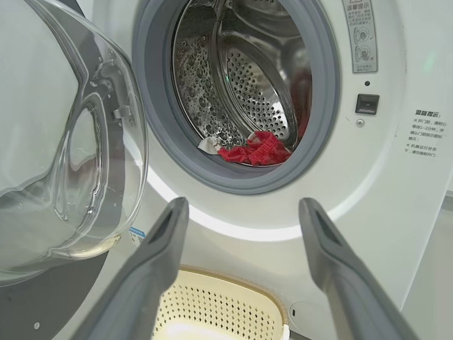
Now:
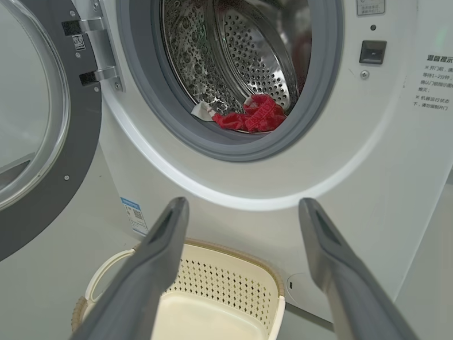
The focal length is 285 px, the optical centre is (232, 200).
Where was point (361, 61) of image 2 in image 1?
[357, 111]
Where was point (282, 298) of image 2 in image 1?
[286, 326]
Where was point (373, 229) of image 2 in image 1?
[371, 260]
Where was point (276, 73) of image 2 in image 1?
[275, 106]
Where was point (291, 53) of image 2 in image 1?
[289, 88]
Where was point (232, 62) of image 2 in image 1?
[233, 95]
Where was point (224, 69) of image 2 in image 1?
[226, 102]
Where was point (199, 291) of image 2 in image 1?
[203, 318]
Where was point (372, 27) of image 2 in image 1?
[367, 83]
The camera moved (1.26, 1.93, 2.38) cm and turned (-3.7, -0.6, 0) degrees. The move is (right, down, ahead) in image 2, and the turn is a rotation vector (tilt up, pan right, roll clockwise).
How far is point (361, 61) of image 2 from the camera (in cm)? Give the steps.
Same point in image 1: (357, 111)
Lens distortion: small
With the camera's turn undone = (357, 111) rotated by (3.7, 0.6, 0) degrees = (363, 90)
Shift in y = 90 − 61 = 29 px
Pixels from centre = 90 − 200 = -110 px
Depth = (focal length × move down − pixels from centre × move ahead) / shift = (285 × 1.93 − (-110) × 2.38) / 29 = (550.05 − (-261.8)) / 29 = 811.85 / 29 = 28.0 cm
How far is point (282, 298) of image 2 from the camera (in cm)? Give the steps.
Same point in image 1: (286, 326)
Lens distortion: small
With the camera's turn undone = (286, 326) rotated by (3.7, 0.6, 0) degrees = (288, 305)
Shift in y = 305 − 298 = 7 px, too small to triangulate
Estimated depth ≈ 40.2 cm
